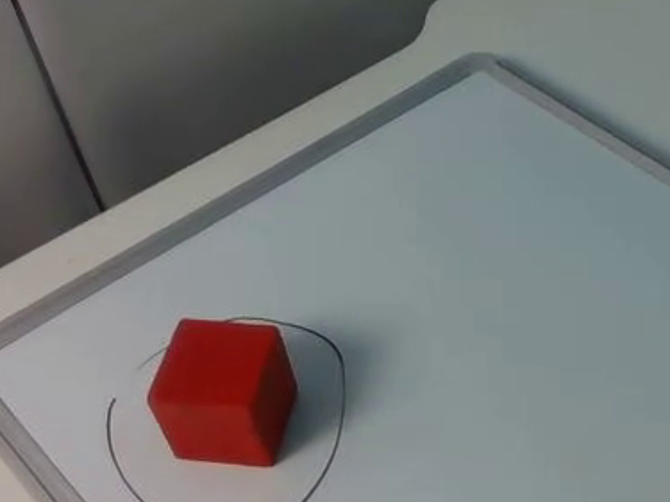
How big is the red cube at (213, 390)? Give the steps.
Physical size ≈ 7.0 cm
Edges: (153, 385), (295, 398)
Size in pixels = √((295 - 153)² + (398 - 385)²) = 143 px
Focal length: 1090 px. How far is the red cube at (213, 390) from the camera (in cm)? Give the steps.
Distance = focal length · physical size / size in pixels = 1090 · 7.0 / 143 = 53.4 cm
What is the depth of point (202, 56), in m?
0.728
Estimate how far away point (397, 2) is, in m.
0.814
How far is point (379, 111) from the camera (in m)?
0.701
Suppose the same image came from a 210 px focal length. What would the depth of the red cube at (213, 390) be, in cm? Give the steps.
Distance = focal length · physical size / size in pixels = 210 · 7.0 / 143 = 10.3 cm
